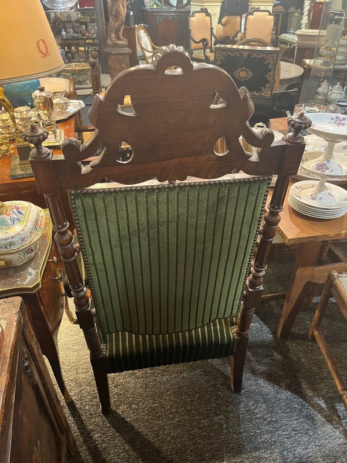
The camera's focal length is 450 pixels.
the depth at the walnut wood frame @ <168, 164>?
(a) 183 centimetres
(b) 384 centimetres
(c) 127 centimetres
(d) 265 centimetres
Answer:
(c)
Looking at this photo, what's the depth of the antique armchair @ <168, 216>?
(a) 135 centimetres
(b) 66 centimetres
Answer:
(a)
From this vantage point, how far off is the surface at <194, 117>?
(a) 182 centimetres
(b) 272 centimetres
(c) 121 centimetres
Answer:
(c)
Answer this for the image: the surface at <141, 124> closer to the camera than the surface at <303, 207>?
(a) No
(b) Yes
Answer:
(b)
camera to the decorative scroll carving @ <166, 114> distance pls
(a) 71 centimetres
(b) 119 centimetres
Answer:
(b)
